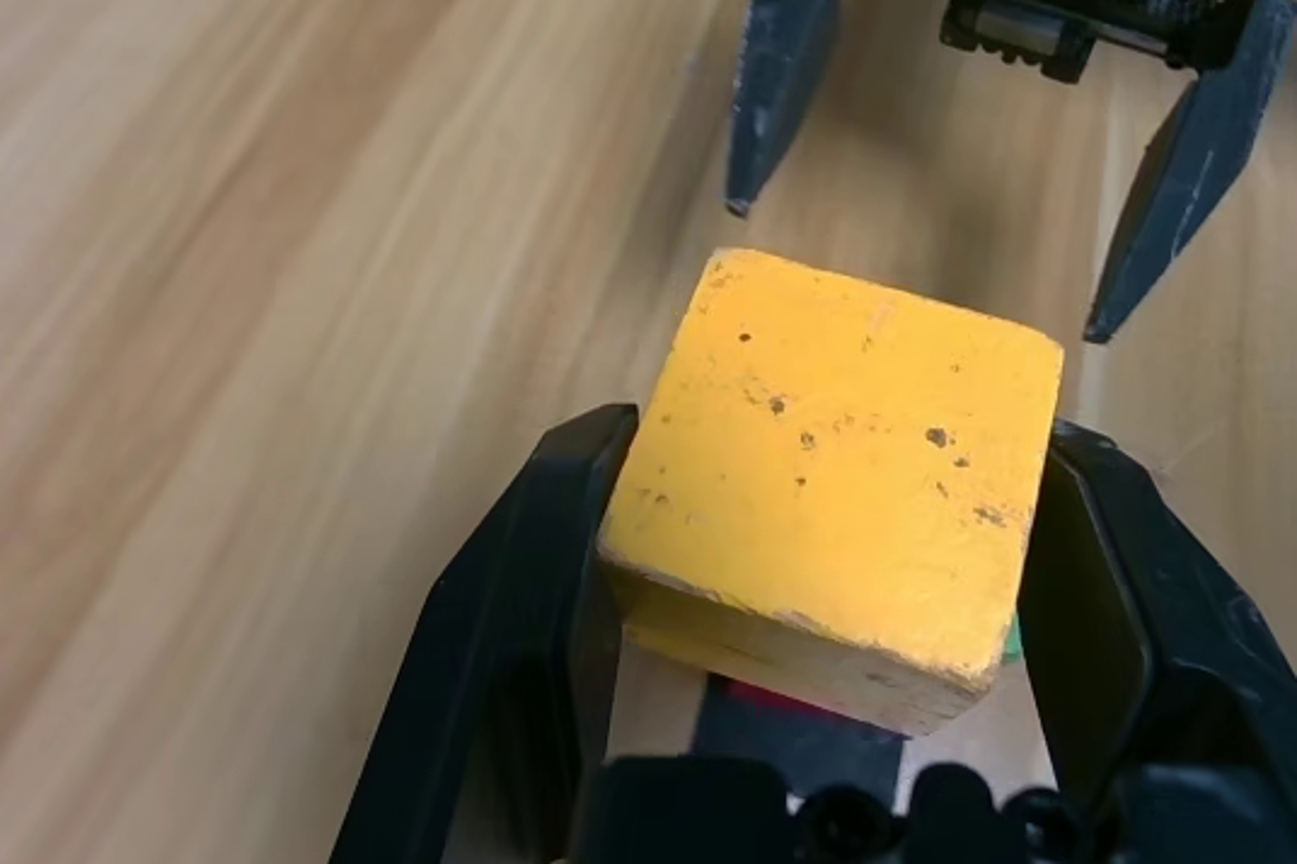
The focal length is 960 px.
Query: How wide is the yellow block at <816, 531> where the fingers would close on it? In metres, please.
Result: 0.039 m or so.
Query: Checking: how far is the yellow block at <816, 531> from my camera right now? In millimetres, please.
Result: I'd say 90 mm.
